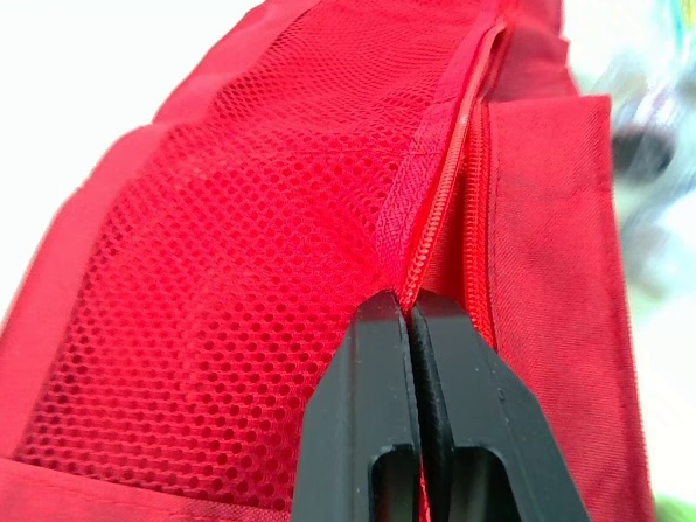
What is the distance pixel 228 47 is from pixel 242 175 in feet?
0.328

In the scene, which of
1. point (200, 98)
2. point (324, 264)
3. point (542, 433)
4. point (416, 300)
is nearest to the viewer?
point (542, 433)

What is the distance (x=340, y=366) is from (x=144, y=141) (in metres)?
0.136

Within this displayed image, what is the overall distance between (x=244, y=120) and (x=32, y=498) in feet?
0.412

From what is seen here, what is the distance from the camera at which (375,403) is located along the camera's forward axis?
0.199 ft

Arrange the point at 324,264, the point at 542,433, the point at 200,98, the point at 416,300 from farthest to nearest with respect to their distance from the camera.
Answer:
1. the point at 200,98
2. the point at 324,264
3. the point at 416,300
4. the point at 542,433

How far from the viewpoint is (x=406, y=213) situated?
0.111 metres

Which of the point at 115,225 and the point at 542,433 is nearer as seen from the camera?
the point at 542,433

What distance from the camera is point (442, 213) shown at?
10.6cm

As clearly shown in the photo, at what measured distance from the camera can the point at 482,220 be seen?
11.2 centimetres

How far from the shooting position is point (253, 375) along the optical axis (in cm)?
11.0

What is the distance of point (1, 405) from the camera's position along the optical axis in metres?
0.126

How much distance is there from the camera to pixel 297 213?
128 mm

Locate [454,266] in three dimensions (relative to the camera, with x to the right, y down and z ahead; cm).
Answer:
(2.5, 0.1, 10.7)

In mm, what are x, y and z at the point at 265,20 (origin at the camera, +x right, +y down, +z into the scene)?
(-39, -113, 214)

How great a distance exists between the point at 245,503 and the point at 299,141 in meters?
0.100

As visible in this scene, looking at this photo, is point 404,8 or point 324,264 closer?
point 324,264

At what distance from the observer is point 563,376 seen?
0.102m

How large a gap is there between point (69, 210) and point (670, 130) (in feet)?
0.862

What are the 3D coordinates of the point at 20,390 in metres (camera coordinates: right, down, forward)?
(-0.090, 0.036, 0.126)

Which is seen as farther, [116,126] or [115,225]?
[116,126]

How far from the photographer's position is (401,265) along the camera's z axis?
0.103 metres

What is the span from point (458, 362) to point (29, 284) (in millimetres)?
138
